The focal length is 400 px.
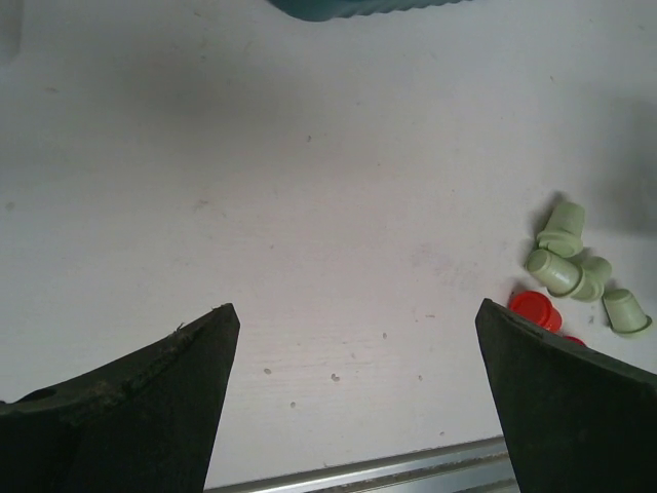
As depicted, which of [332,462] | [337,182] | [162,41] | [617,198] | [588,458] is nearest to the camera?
[588,458]

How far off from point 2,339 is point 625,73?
21.63 inches

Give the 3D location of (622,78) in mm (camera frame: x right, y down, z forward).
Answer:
(289, -167, 392)

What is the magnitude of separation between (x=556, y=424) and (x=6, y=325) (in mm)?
261

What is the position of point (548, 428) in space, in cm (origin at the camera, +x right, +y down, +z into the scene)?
(5.1, 4.2, 9.3)

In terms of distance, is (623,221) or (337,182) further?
(623,221)

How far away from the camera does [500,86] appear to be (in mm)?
332

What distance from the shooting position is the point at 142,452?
0.080 meters

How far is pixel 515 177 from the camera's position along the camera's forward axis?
13.80 inches

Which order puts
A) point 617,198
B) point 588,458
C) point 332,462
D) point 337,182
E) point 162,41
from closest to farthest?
point 588,458, point 162,41, point 337,182, point 332,462, point 617,198

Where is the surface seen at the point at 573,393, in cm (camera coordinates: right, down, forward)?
(5.2, 3.1, 8.4)

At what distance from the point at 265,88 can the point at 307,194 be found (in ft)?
0.240

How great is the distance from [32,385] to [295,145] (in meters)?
0.211

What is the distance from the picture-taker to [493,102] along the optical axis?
13.05 inches

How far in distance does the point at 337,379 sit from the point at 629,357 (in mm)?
363

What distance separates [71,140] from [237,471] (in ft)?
0.780

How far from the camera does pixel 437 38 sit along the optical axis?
0.303m

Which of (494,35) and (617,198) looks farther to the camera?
(617,198)

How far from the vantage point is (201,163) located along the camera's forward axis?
9.75 inches

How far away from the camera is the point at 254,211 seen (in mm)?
264

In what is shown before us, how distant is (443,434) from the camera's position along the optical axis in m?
0.351

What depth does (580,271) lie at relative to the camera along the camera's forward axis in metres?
0.353
